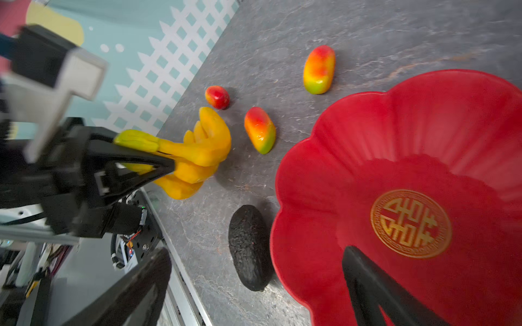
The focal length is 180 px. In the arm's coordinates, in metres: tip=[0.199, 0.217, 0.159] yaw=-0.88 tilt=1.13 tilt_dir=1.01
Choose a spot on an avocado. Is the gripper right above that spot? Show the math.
Avocado: pixel (249, 234)
Spot straight below the gripper: (324, 268)
Offset right in the image ≈ -0.076 m
Offset up in the image ≈ 0.035 m
Image right, in the arm's axes = (cos(yaw), sin(yaw)) = (cos(-0.88), sin(-0.88)) = (0.637, -0.771)
Image up, in the arm's axes = (-sin(yaw), cos(yaw)) = (0.771, 0.637)
Move = offset right × image right + offset up × image up = -0.076 × (0.637, -0.771) + 0.035 × (0.771, 0.637) = (-0.021, 0.081) m
Target = tip + move = (0.199, 0.217) + (-0.021, 0.081) = (0.178, 0.298) m
Length of the move = √((-0.021)² + 0.081²) = 0.084 m
Lined up (within 0.02 m)? 0.084 ≥ 0.02, so no
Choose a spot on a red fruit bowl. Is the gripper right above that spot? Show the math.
Red fruit bowl: pixel (401, 180)
Spot straight below the gripper: (324, 268)
Offset right in the image ≈ 0.092 m
Offset up in the image ≈ 0.075 m
Image right, in the arm's axes = (cos(yaw), sin(yaw)) = (cos(-0.88), sin(-0.88)) = (0.637, -0.771)
Image up, in the arm's axes = (-sin(yaw), cos(yaw)) = (0.771, 0.637)
Move = offset right × image right + offset up × image up = 0.092 × (0.637, -0.771) + 0.075 × (0.771, 0.637) = (0.116, -0.023) m
Target = tip + move = (0.199, 0.217) + (0.116, -0.023) = (0.315, 0.194) m
Length of the move = √(0.116² + (-0.023)²) = 0.118 m
Lined up (within 0.02 m)? 0.118 ≥ 0.02, so no
